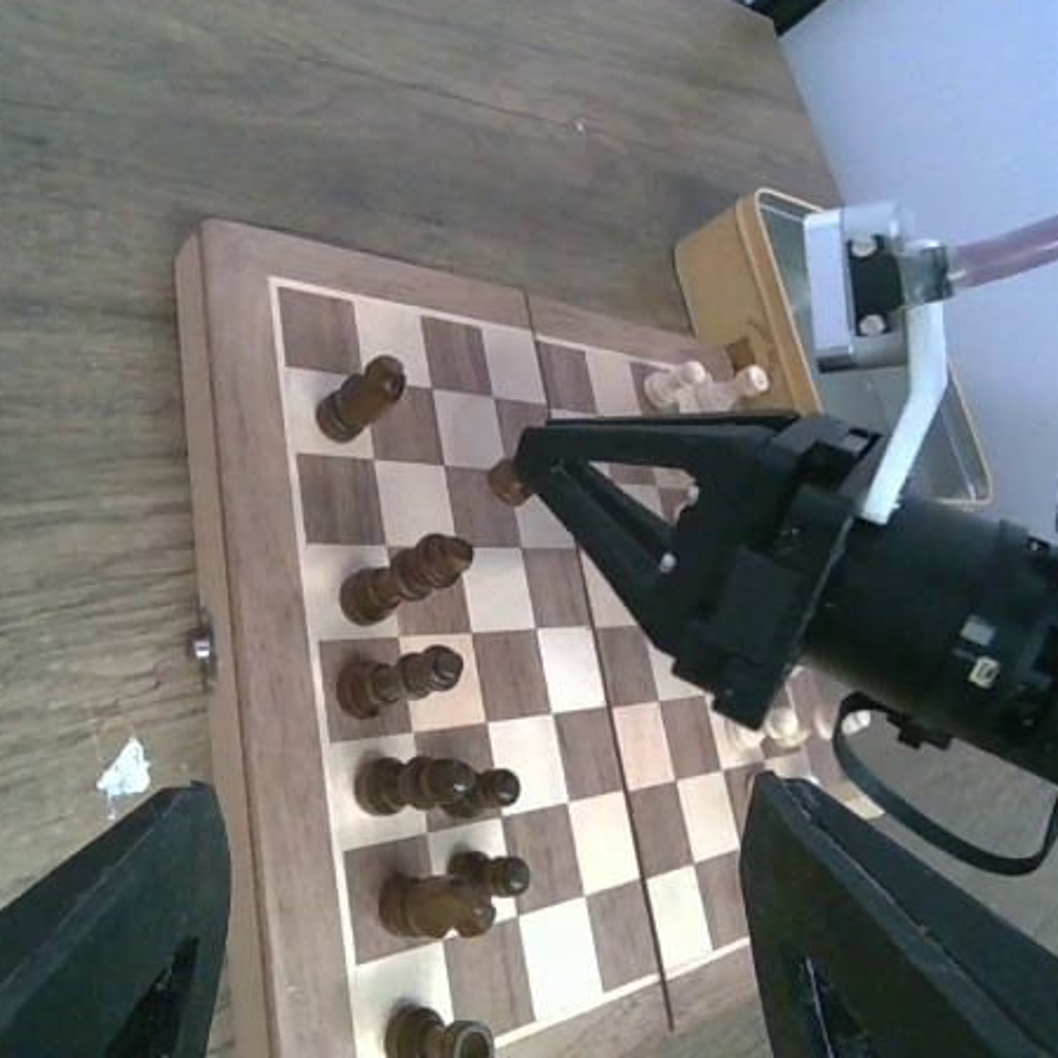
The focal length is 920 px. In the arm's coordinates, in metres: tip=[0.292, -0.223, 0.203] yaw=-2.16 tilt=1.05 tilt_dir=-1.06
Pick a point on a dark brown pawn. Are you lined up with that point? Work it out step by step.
Dark brown pawn: pixel (370, 389)
Spot straight below the gripper: (24, 899)
Offset right in the image ≈ 0.060 m
Offset up in the image ≈ 0.146 m
Image right, in the arm's axes = (cos(yaw), sin(yaw)) = (cos(-2.16), sin(-2.16)) = (-0.556, -0.831)
Image up, in the arm's axes = (-sin(yaw), cos(yaw)) = (0.831, -0.556)
Move = offset right * image right + offset up * image up = 0.060 * (-0.556, -0.831) + 0.146 * (0.831, -0.556) = (0.088, -0.131) m
New position = tip + move = (0.292, -0.223) + (0.088, -0.131) = (0.380, -0.354) m
Distance to move = sqrt(0.088^2 + (-0.131)^2) = 0.158 m
Lined up (within 0.02 m)? 0.158 >= 0.02, so no
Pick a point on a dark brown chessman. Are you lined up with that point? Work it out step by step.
Dark brown chessman: pixel (422, 570)
Spot straight below the gripper: (24, 899)
Offset right in the image ≈ 0.073 m
Offset up in the image ≈ 0.086 m
Image right, in the arm's axes = (cos(yaw), sin(yaw)) = (cos(-2.16), sin(-2.16)) = (-0.556, -0.831)
Image up, in the arm's axes = (-sin(yaw), cos(yaw)) = (0.831, -0.556)
Move = offset right * image right + offset up * image up = 0.073 * (-0.556, -0.831) + 0.086 * (0.831, -0.556) = (0.031, -0.108) m
New position = tip + move = (0.292, -0.223) + (0.031, -0.108) = (0.323, -0.331) m
Distance to move = sqrt(0.031^2 + (-0.108)^2) = 0.112 m
Lined up (within 0.02 m)? 0.112 >= 0.02, so no
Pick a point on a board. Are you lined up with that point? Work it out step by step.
Board: pixel (626, 927)
Spot straight below the gripper: (24, 899)
Offset right in the image ≈ 0.191 m
Offset up in the image ≈ -0.006 m
Image right, in the arm's axes = (cos(yaw), sin(yaw)) = (cos(-2.16), sin(-2.16)) = (-0.556, -0.831)
Image up, in the arm's axes = (-sin(yaw), cos(yaw)) = (0.831, -0.556)
Move = offset right * image right + offset up * image up = 0.191 * (-0.556, -0.831) + (-0.006) * (0.831, -0.556) = (-0.111, -0.155) m
New position = tip + move = (0.292, -0.223) + (-0.111, -0.155) = (0.181, -0.378) m
Distance to move = sqrt((-0.111)^2 + (-0.155)^2) = 0.191 m
Lined up (within 0.02 m)? 0.191 >= 0.02, so no
